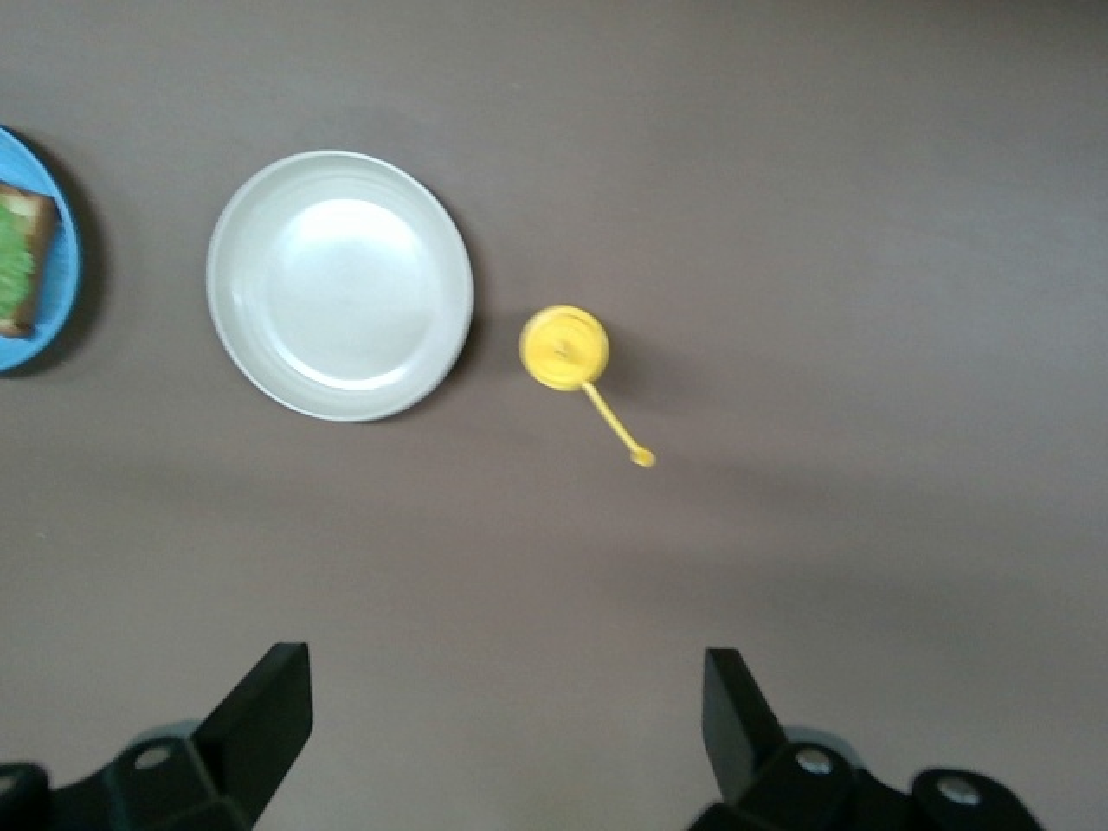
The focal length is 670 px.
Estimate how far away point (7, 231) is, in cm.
49.5
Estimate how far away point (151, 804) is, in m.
0.095
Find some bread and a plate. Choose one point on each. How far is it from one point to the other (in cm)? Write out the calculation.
Bread: pixel (28, 215), depth ≈ 49.9 cm
Plate: pixel (340, 276), depth ≈ 51.5 cm
Gap across the image ≈ 23.4 cm
Depth gap = 51.5 − 49.9 = 1.6 cm
Straight-line distance = √(gap across the image² + depth gap²) = √(23.4² + 1.6²) = 23.5 cm
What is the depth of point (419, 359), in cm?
51.8
